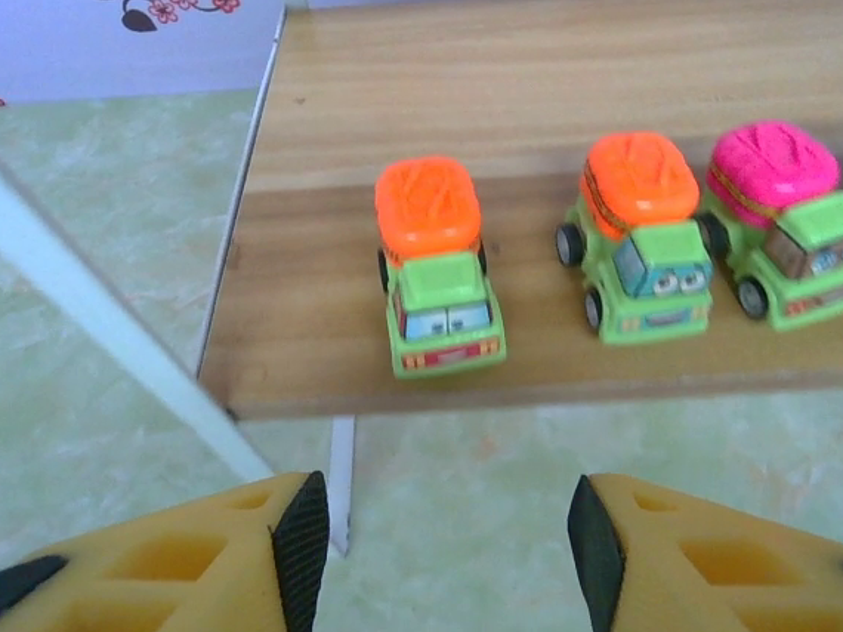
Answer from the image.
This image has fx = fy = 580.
What lateral offset do the fingertips have to make up to be aligned with the magenta-topped truck?
Options: right 8.2 centimeters | left 8.2 centimeters
-> right 8.2 centimeters
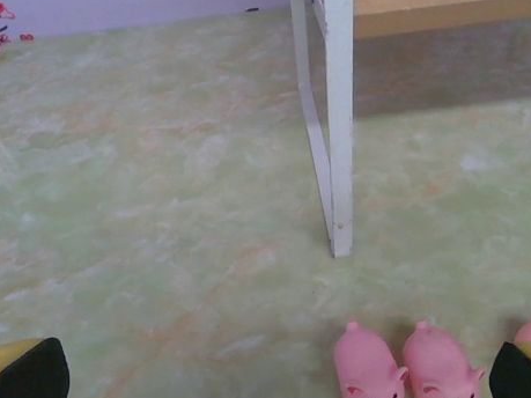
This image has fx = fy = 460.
What lateral offset do the fingertips have to make up to be aligned with the pink pig?
Options: left 4.3 centimeters | right 4.3 centimeters
-> right 4.3 centimeters
